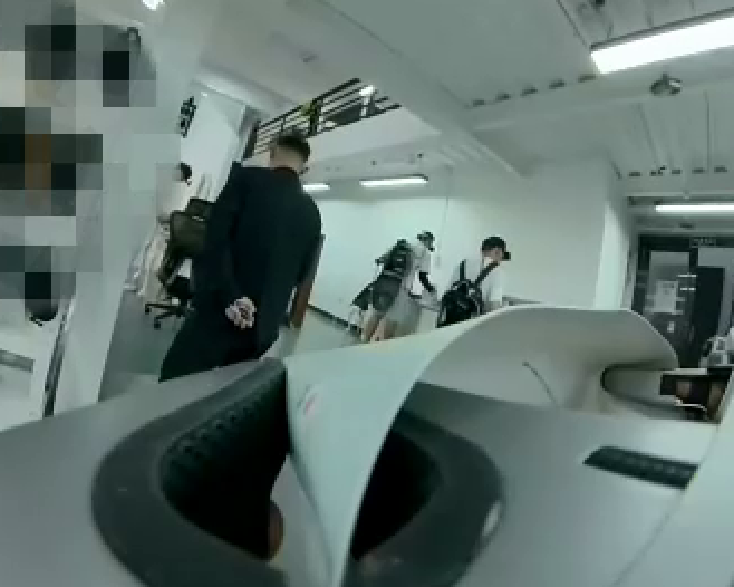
Based on this photo, what's the distance between the spot at (x=192, y=18) and the spot at (x=273, y=12), in m?
That's roughly 0.56 m.
Along the viewing direction, how far away is the spot at (x=494, y=190), in m?
3.96 m.
distance from camera to the spot at (x=273, y=12), in m?
It's roughly 1.55 m from the lens.
